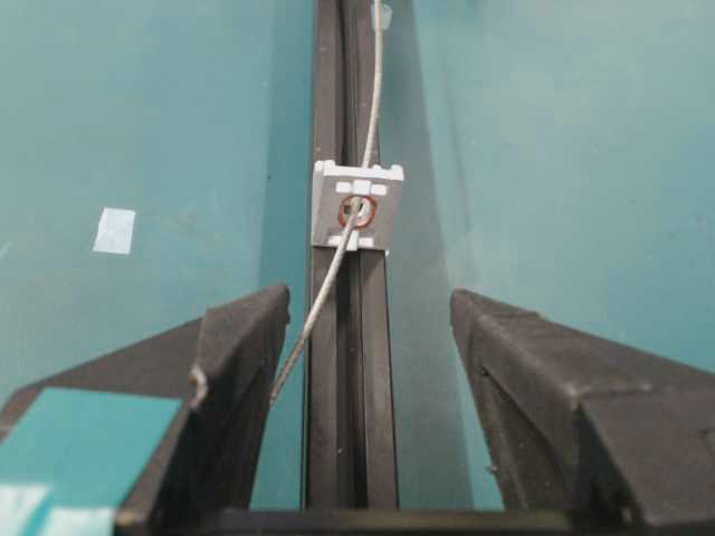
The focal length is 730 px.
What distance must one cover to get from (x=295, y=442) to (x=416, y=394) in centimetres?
3.8

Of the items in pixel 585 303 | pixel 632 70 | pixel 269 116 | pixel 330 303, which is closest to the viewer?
pixel 330 303

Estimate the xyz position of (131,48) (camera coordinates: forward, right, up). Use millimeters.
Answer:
(277, -85, 88)

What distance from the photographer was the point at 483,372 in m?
0.132

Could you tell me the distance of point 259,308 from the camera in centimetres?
12.5

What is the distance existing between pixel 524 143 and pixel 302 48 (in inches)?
3.80

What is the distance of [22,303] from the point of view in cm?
20.6

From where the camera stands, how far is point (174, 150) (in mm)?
249

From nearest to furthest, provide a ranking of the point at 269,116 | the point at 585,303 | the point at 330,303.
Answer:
1. the point at 330,303
2. the point at 585,303
3. the point at 269,116

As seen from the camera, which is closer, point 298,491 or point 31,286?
point 298,491

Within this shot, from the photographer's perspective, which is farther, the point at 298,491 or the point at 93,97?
the point at 93,97

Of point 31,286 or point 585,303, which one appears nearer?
point 31,286

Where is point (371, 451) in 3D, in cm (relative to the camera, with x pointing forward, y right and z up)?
(15.8, 0.4, -3.8)

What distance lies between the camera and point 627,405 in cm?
8.3

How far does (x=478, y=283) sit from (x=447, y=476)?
2.69 inches

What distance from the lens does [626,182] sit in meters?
0.278

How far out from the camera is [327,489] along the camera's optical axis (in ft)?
0.499

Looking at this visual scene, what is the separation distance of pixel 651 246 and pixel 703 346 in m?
0.042

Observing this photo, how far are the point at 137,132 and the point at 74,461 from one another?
199mm

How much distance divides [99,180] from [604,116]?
200 mm

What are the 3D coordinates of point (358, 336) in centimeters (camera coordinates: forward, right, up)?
(17.8, 0.1, -1.4)

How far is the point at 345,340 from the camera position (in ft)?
0.589

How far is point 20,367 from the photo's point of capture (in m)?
0.194
